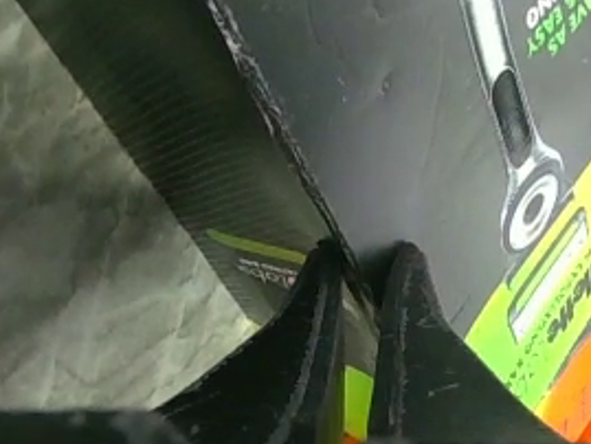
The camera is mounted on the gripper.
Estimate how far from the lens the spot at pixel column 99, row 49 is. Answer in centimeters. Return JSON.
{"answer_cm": 12.9}
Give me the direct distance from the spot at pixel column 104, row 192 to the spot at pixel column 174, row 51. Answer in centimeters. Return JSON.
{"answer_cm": 5.2}
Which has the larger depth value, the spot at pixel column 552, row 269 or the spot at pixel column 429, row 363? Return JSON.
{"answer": "spot at pixel column 552, row 269"}
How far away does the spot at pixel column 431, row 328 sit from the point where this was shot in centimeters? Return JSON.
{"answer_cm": 10.4}
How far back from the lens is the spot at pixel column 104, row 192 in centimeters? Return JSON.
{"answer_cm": 15.9}
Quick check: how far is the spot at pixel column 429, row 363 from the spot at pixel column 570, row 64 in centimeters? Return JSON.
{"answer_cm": 9.1}
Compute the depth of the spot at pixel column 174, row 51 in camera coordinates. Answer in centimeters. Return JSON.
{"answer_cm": 11.3}
